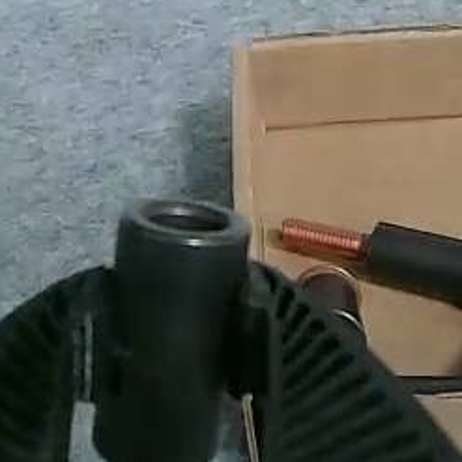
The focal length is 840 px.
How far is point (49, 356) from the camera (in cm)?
10.3
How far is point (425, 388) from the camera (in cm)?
22.2
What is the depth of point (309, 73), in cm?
31.7
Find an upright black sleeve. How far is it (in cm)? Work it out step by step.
Position in the image: (165, 313)
Opposite edges: (94, 324), (232, 349)
Size in the image = sqrt((232 - 94)^2 + (349 - 324)^2) = 140 px
Actual size: about 2.0 cm
Depth = focal length * actual size / size in the image = 840 * 2.0 / 140 = 12.0 cm
